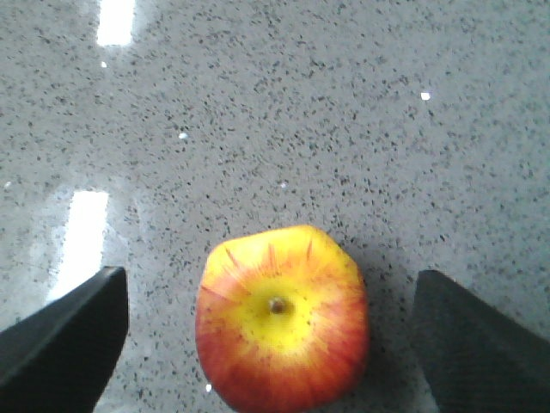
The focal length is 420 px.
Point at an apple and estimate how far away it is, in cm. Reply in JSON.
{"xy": [283, 319], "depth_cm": 14.8}
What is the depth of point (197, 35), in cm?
25.7
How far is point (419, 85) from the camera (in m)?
0.24
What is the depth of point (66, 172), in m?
0.23
